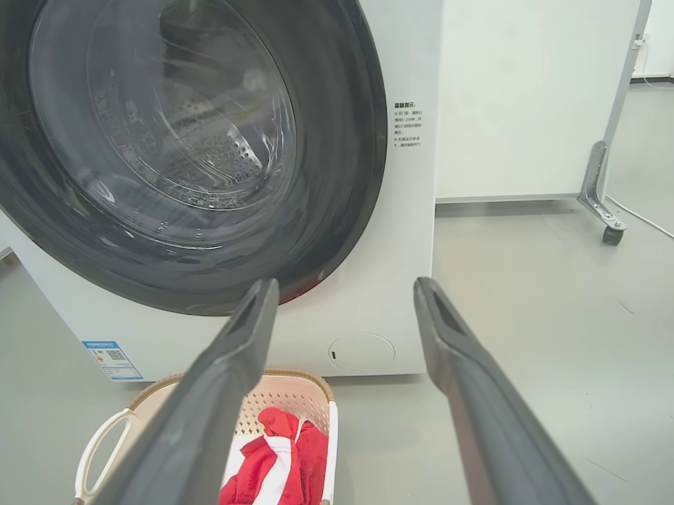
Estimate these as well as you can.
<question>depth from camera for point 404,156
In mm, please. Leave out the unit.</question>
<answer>407</answer>
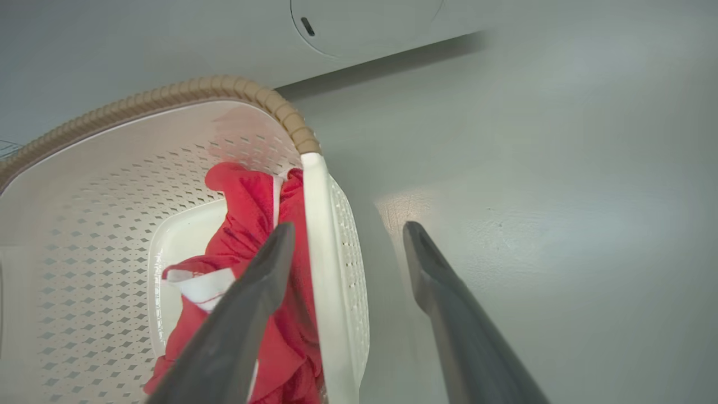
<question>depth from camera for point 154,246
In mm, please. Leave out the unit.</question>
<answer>294</answer>
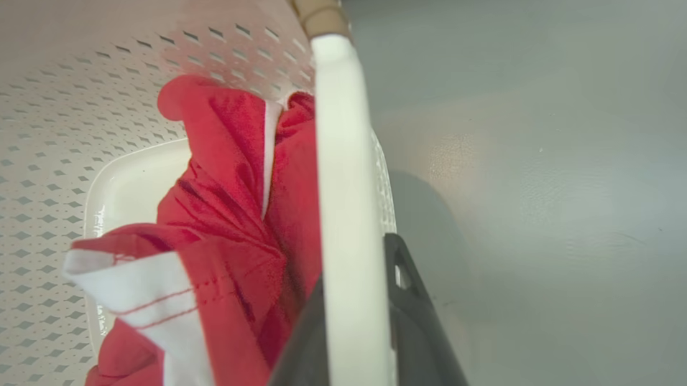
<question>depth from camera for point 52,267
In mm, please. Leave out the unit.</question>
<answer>263</answer>
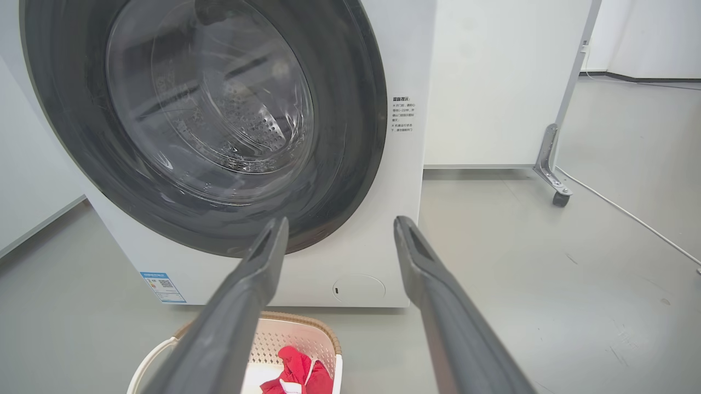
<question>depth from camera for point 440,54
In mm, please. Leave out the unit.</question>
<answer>865</answer>
